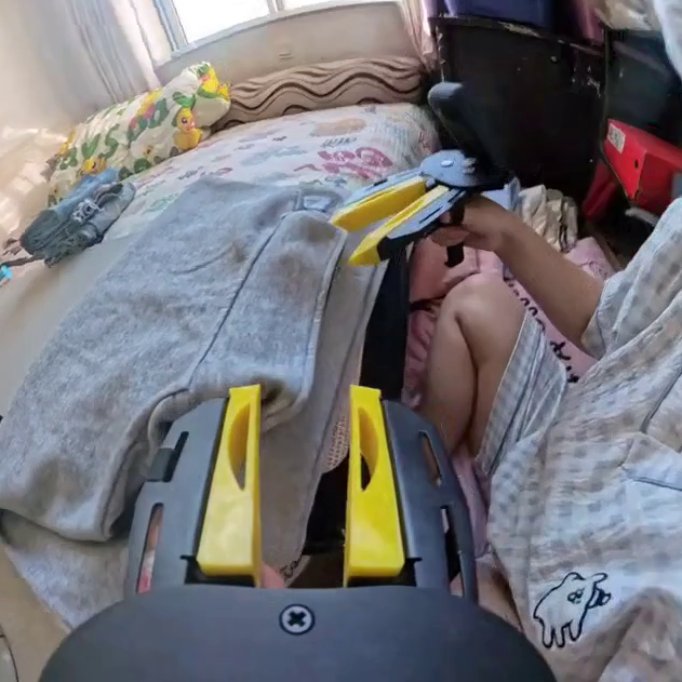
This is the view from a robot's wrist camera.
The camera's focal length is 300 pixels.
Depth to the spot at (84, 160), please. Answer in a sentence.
The depth is 116.4 centimetres.
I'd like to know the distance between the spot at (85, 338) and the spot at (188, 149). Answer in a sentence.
They're about 140.9 centimetres apart.
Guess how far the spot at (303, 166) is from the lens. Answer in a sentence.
It's 70.3 centimetres away.
